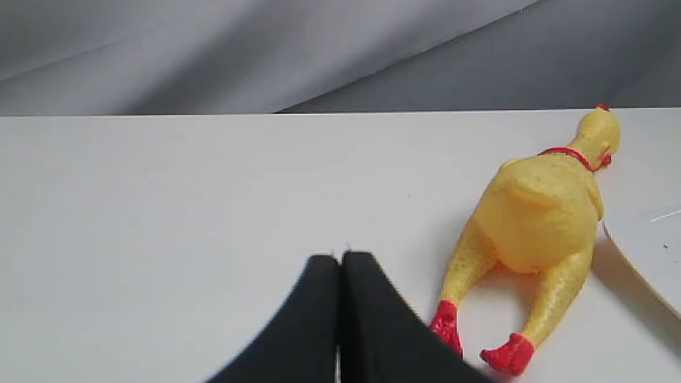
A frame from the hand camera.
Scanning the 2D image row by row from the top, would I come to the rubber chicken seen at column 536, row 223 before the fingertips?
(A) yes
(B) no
A

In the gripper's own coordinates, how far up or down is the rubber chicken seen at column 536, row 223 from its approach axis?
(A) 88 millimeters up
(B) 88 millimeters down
B

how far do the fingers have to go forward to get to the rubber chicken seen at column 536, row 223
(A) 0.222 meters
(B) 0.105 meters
A

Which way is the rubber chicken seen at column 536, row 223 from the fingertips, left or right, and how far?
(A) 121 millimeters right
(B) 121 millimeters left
A

